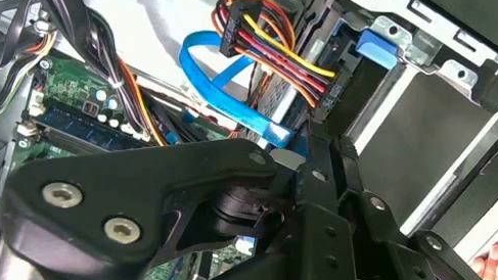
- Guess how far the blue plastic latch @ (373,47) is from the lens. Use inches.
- 6.3 inches
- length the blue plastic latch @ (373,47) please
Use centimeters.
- 1.7 centimeters
